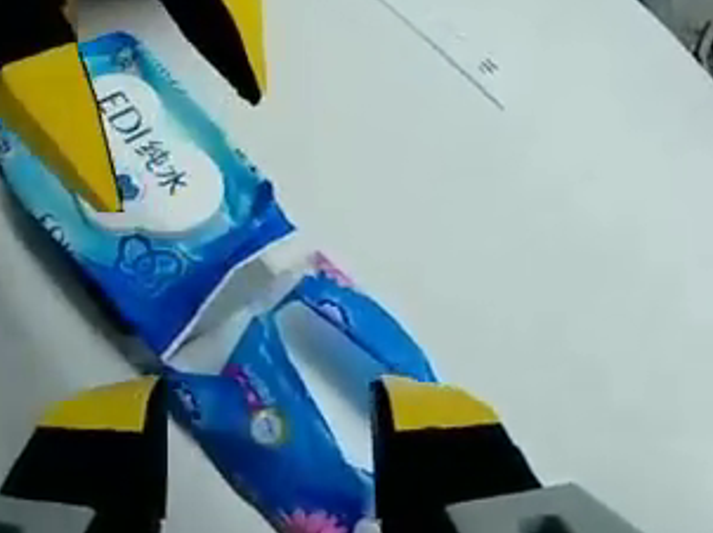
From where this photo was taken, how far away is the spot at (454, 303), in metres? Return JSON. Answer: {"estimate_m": 0.314}
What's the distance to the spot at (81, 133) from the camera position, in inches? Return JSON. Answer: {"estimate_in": 4.1}
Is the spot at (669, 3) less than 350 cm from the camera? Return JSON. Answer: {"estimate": true}
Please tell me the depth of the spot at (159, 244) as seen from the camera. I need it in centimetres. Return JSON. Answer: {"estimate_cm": 22.2}
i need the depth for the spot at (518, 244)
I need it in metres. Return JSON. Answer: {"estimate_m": 0.355}
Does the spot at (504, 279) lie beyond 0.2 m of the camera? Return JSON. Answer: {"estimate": true}
